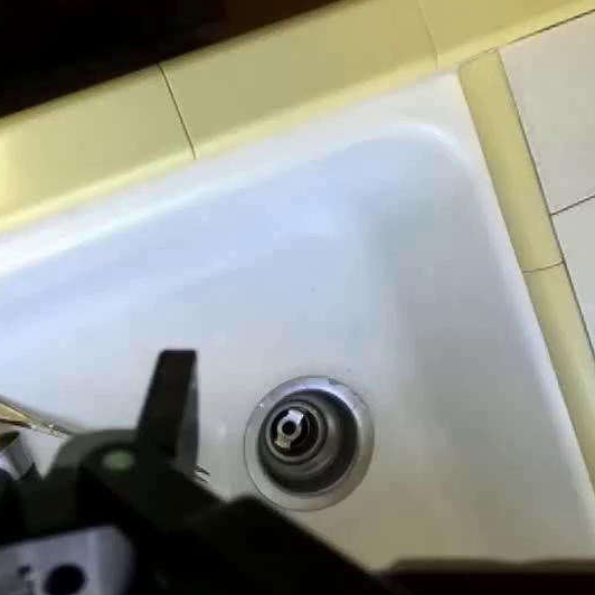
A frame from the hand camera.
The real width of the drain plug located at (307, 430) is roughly 10.7cm.
